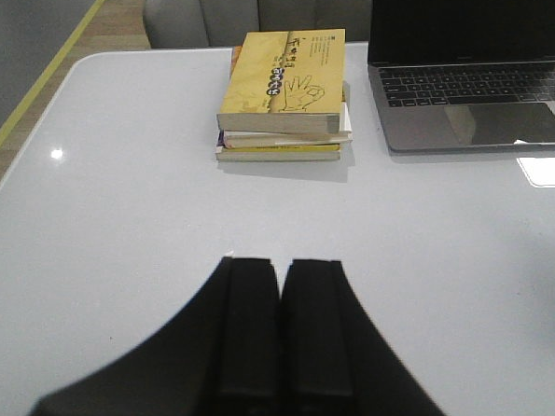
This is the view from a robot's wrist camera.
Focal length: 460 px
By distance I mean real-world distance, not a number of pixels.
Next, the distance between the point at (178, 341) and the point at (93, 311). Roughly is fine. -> It's about 15 inches.
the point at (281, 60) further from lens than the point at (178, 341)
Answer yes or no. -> Yes
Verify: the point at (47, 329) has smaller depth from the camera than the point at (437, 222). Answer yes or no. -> Yes
